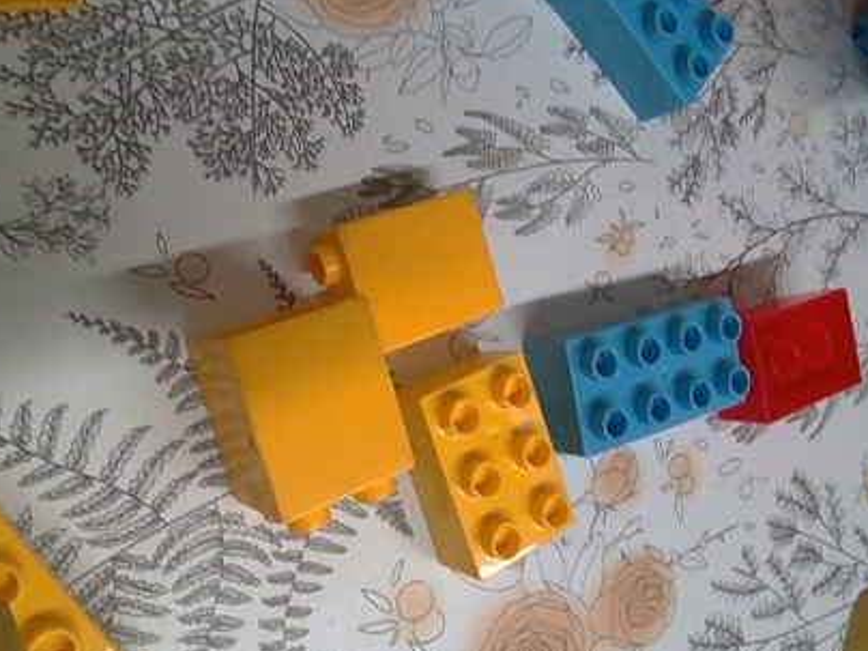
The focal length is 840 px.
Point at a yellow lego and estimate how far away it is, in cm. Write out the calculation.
Position in the image: (420, 258)
Endpoints: (386, 214), (422, 339)
Apparent span = sqrt((422 - 386)^2 + (339 - 214)^2) = 130 px
Actual span ≈ 3.1 cm
Depth = focal length * actual span / apparent span = 840 * 3.1 / 130 = 20.0 cm
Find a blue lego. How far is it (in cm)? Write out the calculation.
Position in the image: (615, 385)
Endpoints: (629, 320), (653, 433)
Apparent span = sqrt((653 - 629)^2 + (433 - 320)^2) = 116 px
Actual span ≈ 3.1 cm
Depth = focal length * actual span / apparent span = 840 * 3.1 / 116 = 22.4 cm
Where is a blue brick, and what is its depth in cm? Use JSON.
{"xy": [634, 5], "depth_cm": 23.2}
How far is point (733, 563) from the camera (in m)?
0.27
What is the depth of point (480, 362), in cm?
21.1
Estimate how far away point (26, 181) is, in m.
0.17
